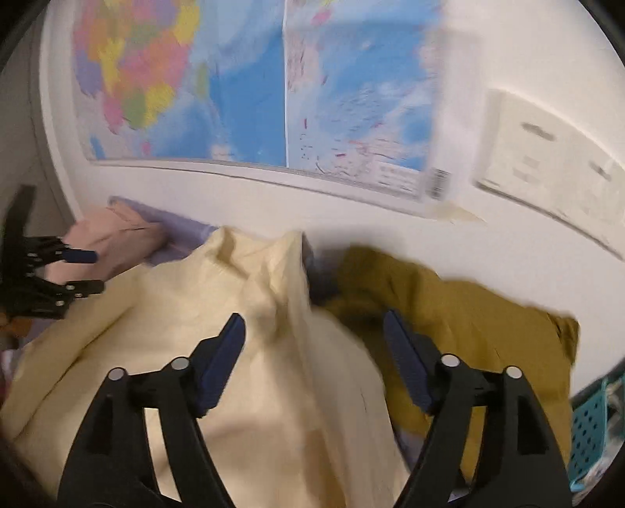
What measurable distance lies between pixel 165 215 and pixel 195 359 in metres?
0.34

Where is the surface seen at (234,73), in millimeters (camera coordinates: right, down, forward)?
(-71, -161, 160)

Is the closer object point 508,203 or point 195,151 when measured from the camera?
point 508,203

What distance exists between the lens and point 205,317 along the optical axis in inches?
9.70

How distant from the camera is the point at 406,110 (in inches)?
5.39

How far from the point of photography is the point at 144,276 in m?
0.27

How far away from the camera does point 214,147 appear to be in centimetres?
21.9

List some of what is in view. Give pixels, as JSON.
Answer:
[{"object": "mustard garment", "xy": [461, 312]}, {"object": "teal basket", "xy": [590, 422]}]

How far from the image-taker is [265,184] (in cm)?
22.7

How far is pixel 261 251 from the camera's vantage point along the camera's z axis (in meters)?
0.28

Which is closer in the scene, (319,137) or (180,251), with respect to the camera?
(319,137)

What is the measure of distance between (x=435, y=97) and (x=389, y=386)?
199 millimetres

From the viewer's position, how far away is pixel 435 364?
67 mm

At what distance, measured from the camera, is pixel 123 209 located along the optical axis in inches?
15.50

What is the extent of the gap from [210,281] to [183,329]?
66mm

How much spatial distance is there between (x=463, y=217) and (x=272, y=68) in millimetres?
195

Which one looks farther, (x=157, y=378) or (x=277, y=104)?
(x=277, y=104)

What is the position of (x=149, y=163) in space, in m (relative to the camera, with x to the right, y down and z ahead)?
(-0.240, -0.134, 0.273)
